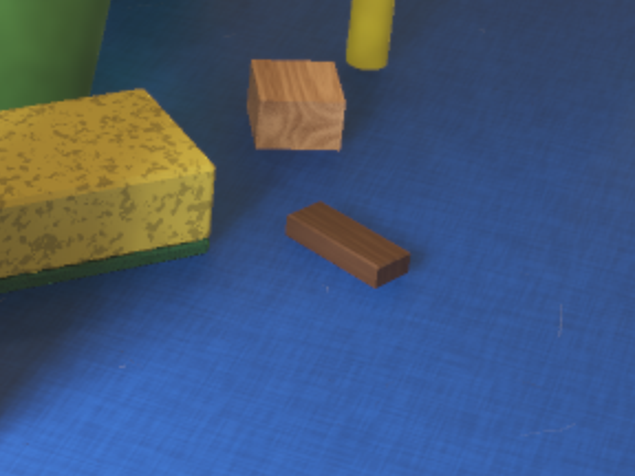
Tell which is farther away: pixel (1,53) or pixel (552,34).

pixel (552,34)

need distance the block at (347,243) to the sponge at (87,190)
(in cm) Digits only.

10.5

Give the depth of the sponge at (87,190) relative to the camera. (in cm) Digits only.

75.3

Who is nearer to the camera, pixel (307,175) or pixel (18,214)?

pixel (18,214)

What's the range from the camera to the block at (347,243) (cm)? Digits only.

79.2

Camera distance of pixel (38,212) (cm)? Digits only.

74.6

Find the real distance, not the image one, between pixel (1,53) and pixel (38,212). (in cm) Digits only.

11.1

Pixel (552,34) to pixel (18,214), how far (cm)? Digits only.

34.7

